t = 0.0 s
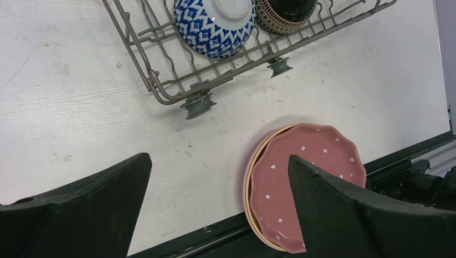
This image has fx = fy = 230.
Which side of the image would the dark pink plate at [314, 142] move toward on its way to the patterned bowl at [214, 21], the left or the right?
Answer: left
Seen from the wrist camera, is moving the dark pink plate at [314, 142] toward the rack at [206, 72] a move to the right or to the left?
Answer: left
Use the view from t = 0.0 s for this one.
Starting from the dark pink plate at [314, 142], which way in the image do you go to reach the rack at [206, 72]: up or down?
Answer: up
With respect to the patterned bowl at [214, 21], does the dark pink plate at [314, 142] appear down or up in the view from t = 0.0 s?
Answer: down
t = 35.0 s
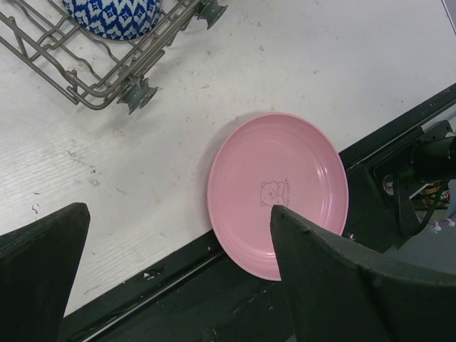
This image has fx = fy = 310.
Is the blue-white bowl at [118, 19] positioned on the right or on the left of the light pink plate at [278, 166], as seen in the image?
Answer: left
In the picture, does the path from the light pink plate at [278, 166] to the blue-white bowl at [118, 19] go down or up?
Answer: up
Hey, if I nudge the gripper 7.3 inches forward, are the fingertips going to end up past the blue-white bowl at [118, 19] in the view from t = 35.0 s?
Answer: no
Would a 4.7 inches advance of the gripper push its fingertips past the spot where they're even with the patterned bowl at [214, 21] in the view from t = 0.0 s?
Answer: no
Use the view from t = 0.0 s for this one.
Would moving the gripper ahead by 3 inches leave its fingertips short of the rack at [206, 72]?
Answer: yes
